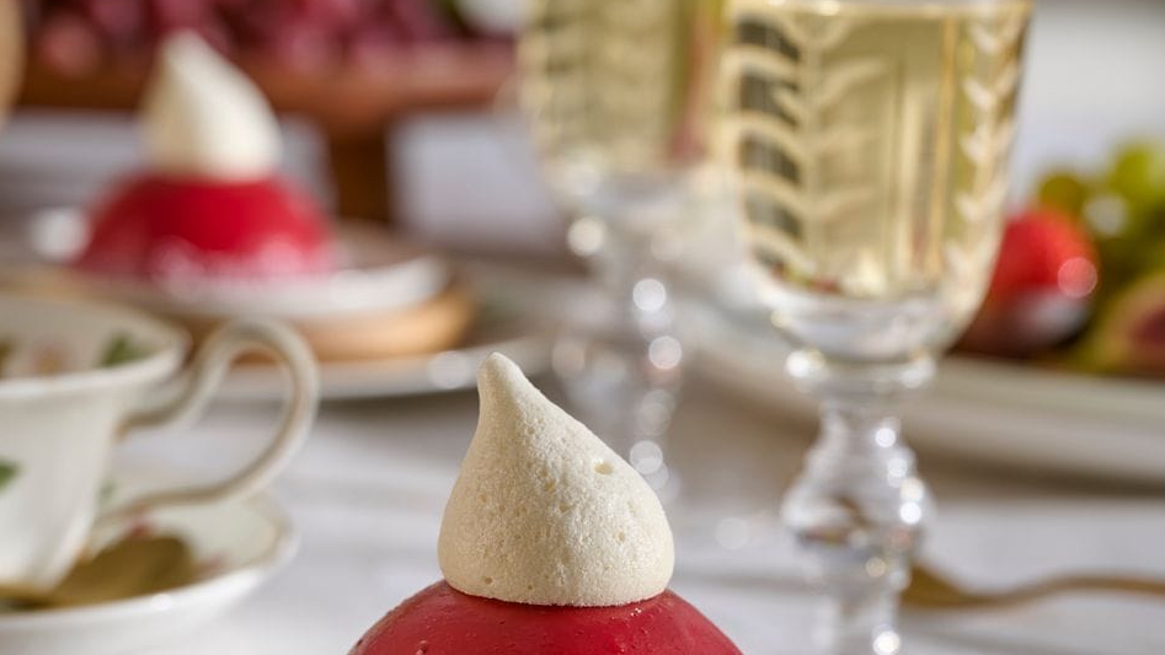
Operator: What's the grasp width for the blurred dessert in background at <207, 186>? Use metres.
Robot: 0.082 meters
